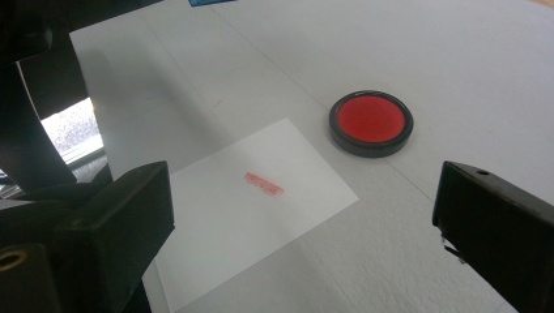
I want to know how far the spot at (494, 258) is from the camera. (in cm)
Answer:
7.1 cm.
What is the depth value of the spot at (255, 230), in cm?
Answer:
20.6 cm.
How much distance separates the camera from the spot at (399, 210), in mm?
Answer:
201 mm.
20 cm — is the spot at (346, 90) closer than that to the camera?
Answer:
No.
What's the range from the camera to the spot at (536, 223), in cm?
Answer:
6.2 cm.
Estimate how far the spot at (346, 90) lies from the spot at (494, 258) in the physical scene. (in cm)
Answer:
23.1 cm.
